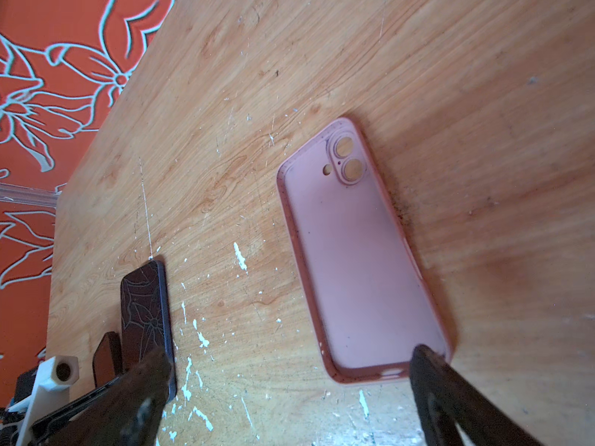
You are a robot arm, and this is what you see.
Query: Between the phone case @ 360,270 and the spot at pixel 89,340, what's closest to the camera?
Result: phone case @ 360,270
Query: checking depth order, the spot at pixel 57,427 or the spot at pixel 147,393 nearer the camera?
Result: spot at pixel 147,393
Query: Camera distance of the spot at pixel 82,167, in millimeters? Digits only.
Result: 600
Query: I want to know how far the spot at pixel 56,154 is from the camera. Use millimeters. Digits only.
Result: 623
Query: Which is closer: the spot at pixel 383,414, the spot at pixel 281,215?
Result: spot at pixel 383,414
Query: How distant is the spot at pixel 89,340 from the phone case @ 360,270, in millimeters? Digits only.
Result: 519
